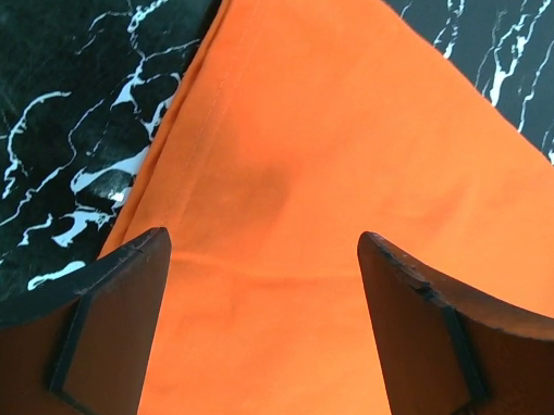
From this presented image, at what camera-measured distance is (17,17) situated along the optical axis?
128mm

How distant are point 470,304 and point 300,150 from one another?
0.120 meters

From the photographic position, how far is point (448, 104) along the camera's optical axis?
240 millimetres

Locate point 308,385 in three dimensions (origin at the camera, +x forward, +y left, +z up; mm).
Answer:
(222, -16, -92)

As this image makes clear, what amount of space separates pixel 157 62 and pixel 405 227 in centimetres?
15.8

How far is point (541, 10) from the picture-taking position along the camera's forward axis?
0.271 meters

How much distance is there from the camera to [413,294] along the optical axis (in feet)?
0.325

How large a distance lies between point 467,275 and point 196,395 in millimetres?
188

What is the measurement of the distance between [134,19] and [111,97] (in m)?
0.029

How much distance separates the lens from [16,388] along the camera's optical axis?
61 mm

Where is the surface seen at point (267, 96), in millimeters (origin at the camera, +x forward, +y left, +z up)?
(179, 4, 47)

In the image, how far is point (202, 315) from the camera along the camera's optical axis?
183 mm

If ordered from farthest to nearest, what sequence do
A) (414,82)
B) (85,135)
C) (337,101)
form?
(414,82) → (337,101) → (85,135)

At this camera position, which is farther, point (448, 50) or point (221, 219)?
point (448, 50)

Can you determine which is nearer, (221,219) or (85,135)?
(85,135)

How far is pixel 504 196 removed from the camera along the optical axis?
0.285 m

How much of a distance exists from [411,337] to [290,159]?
0.107 meters

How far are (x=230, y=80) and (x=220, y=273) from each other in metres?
0.081

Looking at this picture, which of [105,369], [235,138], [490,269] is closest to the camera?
[105,369]

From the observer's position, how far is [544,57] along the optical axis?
28.2cm

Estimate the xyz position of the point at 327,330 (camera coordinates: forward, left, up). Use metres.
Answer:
(0.222, -0.026, -0.064)

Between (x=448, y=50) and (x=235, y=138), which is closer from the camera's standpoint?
(x=235, y=138)

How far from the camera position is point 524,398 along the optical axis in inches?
2.33
